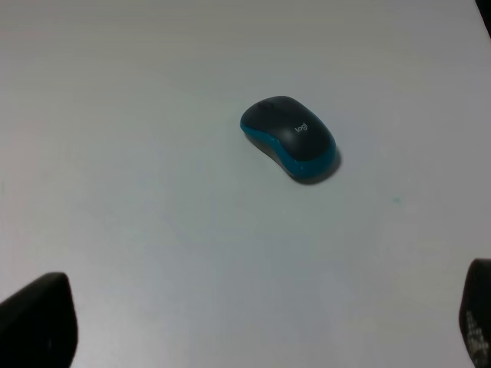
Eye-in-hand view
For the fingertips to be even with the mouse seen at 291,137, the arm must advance 0.273 m.
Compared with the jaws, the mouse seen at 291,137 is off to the right.
